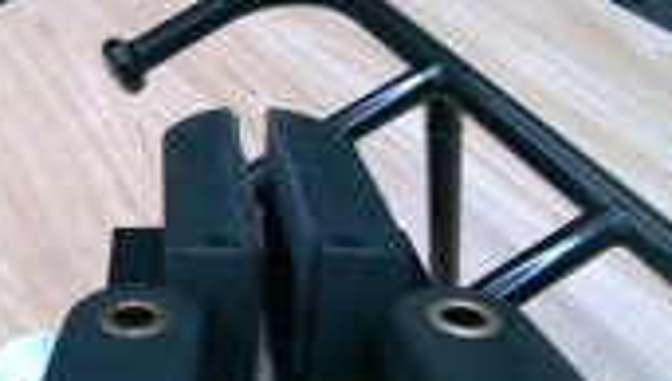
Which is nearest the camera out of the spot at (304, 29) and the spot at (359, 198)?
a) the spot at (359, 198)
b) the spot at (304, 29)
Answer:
a) the spot at (359, 198)
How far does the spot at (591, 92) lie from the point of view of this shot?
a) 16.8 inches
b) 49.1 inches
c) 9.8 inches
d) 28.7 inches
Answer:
a) 16.8 inches
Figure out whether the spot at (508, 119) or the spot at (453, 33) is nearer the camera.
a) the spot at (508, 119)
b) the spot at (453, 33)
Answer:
a) the spot at (508, 119)
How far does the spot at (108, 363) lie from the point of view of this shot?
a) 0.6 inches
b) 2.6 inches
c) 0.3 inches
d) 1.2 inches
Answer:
b) 2.6 inches
